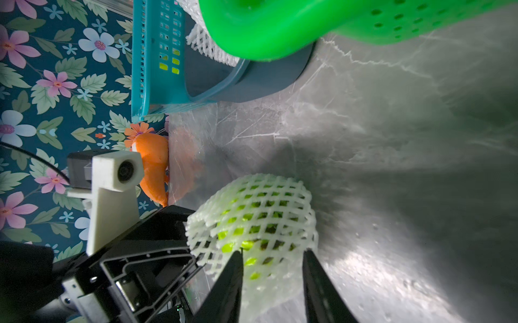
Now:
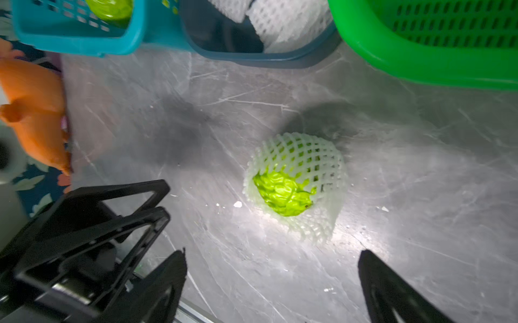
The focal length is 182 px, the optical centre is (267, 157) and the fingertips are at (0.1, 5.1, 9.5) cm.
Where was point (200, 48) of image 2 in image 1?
[190, 96]
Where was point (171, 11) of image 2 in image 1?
[171, 72]
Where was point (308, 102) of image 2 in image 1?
[295, 125]
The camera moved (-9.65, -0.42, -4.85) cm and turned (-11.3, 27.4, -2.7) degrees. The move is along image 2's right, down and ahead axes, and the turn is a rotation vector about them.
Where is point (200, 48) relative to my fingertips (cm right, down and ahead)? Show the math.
In image 1: (190, 96)
Lens distortion: small
With the camera's turn undone = (190, 96) rotated by (11.3, -27.4, 2.7) degrees = (31, 1)
Disparity in x = 31 - 200 = -169 px
Pixels from centre = 31 - 267 = -236 px
Depth = (focal length * move right - pixels from centre * move ahead) / disparity = (182 * (-9.65) - (-236) * (-4.85)) / (-169) = (-1756.3 - 1144.6) / (-169) = -2900.9 / (-169) = 17.2 cm
Right of the camera ~ -6.4 cm
Down from the camera ~ -9.7 cm
From the fingertips = (right, down, depth) - fingertips = (-6.4, -9.7, 17.2) - (0.1, 5.1, 9.5) = (-6.5, -14.8, 7.7) cm
Between the fingers? no
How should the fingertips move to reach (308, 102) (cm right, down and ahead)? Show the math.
In image 1: (295, 125)
Lens distortion: small
With the camera's turn undone = (295, 125) rotated by (11.3, -27.4, 2.7) degrees = (207, 83)
Disparity in x = 207 - 308 = -101 px
Pixels from centre = 207 - 267 = -60 px
Depth = (focal length * move right - pixels from centre * move ahead) / disparity = (182 * (-9.65) - (-60) * (-4.85)) / (-101) = (-1756.3 - 291) / (-101) = -2047.3 / (-101) = 20.3 cm
Right of the camera ~ 4.6 cm
Down from the camera ~ -5.8 cm
From the fingertips = (right, down, depth) - fingertips = (4.6, -5.8, 20.3) - (0.1, 5.1, 9.5) = (4.5, -10.9, 10.8) cm
Between the fingers? no
